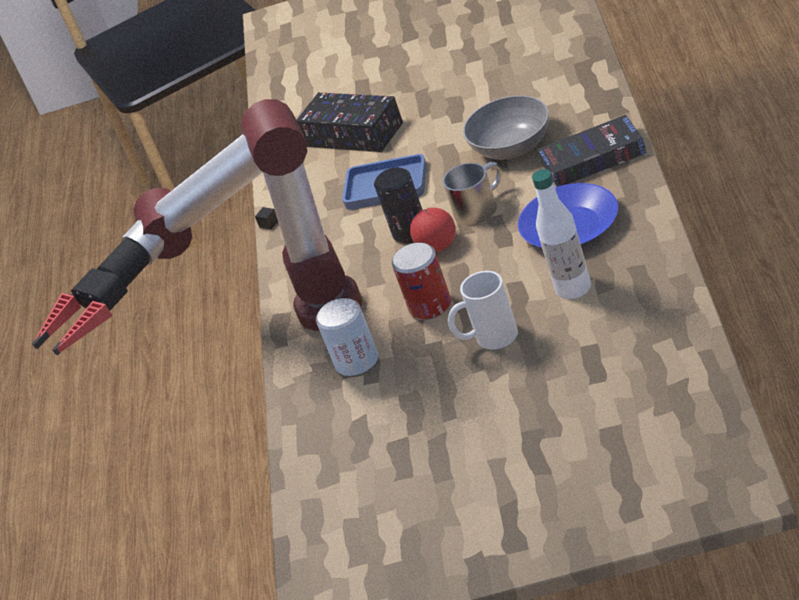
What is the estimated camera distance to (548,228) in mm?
2738

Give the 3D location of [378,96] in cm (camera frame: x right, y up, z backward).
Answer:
(-3.9, 38.7, -332.8)

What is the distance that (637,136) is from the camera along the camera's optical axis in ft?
10.01

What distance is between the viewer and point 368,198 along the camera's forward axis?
124.56 inches

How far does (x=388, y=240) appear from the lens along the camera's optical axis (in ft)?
10.11

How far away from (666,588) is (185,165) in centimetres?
214.1

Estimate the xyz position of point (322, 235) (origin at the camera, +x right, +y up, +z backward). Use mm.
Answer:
(-126, 106, -2868)

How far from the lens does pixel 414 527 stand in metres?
2.54

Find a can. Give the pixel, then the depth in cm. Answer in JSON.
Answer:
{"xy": [421, 280], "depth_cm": 282.9}

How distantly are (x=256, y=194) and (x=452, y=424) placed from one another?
0.82 meters

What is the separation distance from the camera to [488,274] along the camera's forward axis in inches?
108.84

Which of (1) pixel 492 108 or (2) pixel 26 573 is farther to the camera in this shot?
(2) pixel 26 573

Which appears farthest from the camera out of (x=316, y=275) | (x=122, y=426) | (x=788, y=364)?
(x=122, y=426)

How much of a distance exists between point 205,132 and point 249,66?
4.285 feet

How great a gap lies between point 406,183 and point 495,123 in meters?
0.32

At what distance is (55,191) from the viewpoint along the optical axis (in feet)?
16.24

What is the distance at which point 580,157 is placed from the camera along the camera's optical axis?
3049 mm

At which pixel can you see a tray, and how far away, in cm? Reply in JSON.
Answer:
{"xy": [365, 176], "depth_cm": 324.7}

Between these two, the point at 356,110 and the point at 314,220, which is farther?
the point at 356,110
